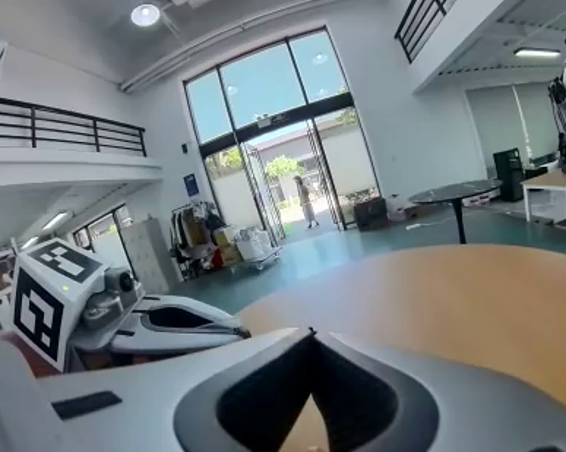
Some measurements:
**Please report the distance between the lens and the point at (288, 94). (in feet)**
12.8 feet

**Which is farther away in this picture, the point at (281, 275) or the point at (212, 81)?**
The point at (212, 81)

**distance camera the point at (122, 176)
(in feet)**
11.5 feet

**I need to know which is nearer the camera, the point at (167, 221) or the point at (449, 204).**
The point at (449, 204)

**What's the z-distance of the point at (300, 291) from the camera in feet?**
2.0 feet

